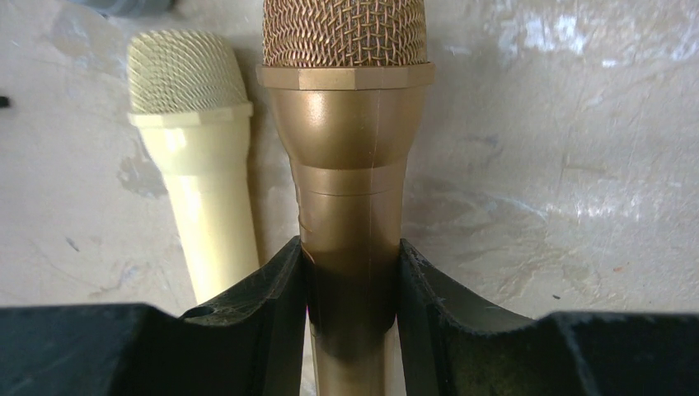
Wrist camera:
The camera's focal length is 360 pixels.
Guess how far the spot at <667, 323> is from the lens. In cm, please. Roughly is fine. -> Its depth is about 3 centimetres.
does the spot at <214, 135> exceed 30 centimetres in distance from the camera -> No.
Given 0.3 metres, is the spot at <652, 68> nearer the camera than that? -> Yes.
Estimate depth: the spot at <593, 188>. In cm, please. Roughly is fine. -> Roughly 14 centimetres from the viewpoint.
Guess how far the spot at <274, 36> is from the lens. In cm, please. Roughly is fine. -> The spot at <274, 36> sits about 9 centimetres away.
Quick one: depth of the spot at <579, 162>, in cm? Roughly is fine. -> It's roughly 14 centimetres from the lens.
